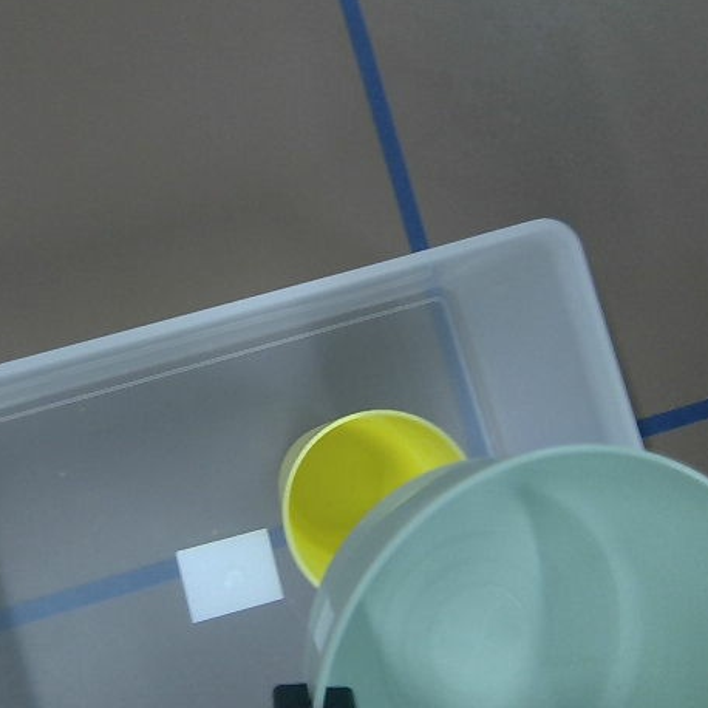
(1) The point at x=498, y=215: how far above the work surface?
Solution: 0.0 centimeters.
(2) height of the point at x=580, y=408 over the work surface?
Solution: 7.9 centimeters.
